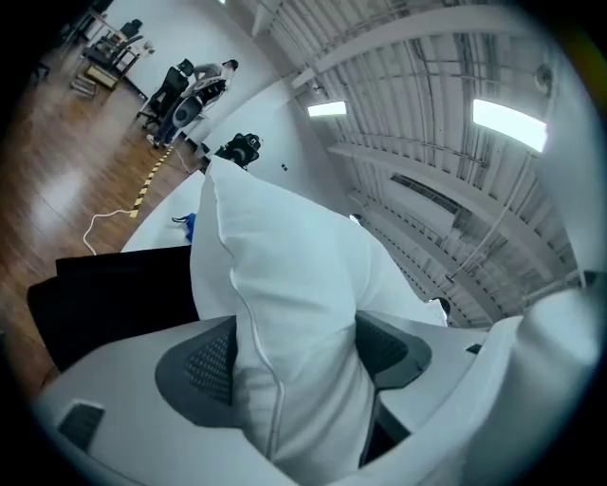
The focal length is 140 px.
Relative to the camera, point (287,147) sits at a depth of 346.5 centimetres.
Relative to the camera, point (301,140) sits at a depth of 342.2 centimetres.
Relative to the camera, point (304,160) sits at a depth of 385.4 centimetres.
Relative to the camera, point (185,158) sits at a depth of 200.3 centimetres.
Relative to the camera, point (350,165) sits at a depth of 402.9 centimetres.
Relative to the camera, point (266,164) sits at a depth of 357.1 centimetres.
